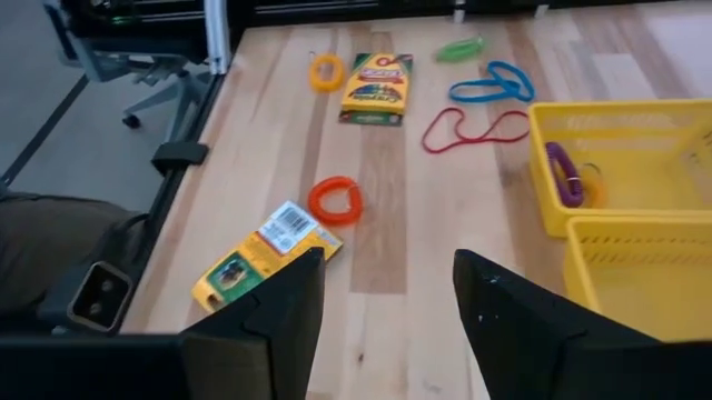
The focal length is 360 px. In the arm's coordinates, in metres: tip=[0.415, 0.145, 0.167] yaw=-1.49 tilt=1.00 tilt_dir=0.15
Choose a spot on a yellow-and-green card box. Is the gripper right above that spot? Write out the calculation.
Yellow-and-green card box: at (290, 232)
Where the gripper would land: (399, 378)
Gap right in the picture: about -0.086 m
Gap up in the picture: about 0.114 m
Picture right, in the arm's axes = (cos(yaw), sin(yaw)) = (cos(-1.49), sin(-1.49)) = (0.081, -0.997)
Picture up, in the arm's axes = (-sin(yaw), cos(yaw)) = (0.997, 0.081)
Move = gap right * picture right + gap up * picture up = -0.086 * (0.081, -0.997) + 0.114 * (0.997, 0.081) = (0.107, 0.095) m
New position = tip + move = (0.415, 0.145) + (0.107, 0.095) = (0.522, 0.240) m
Length of the move = sqrt(0.107^2 + 0.095^2) = 0.143 m
Lined up (within 0.02 m)? 0.143 >= 0.02, so no
